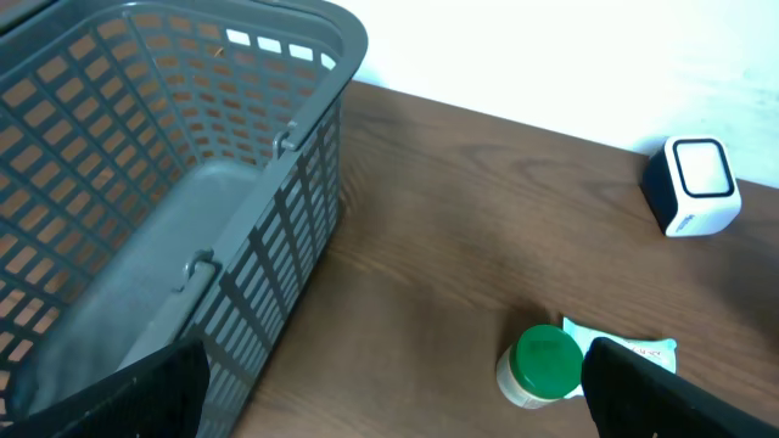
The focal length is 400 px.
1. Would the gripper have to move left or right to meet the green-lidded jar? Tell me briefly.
That's right.
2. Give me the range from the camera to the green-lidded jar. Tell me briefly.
It's about 37.4 cm away.
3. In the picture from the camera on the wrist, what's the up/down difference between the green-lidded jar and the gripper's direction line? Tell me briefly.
That's 21.6 cm down, gripper frame.
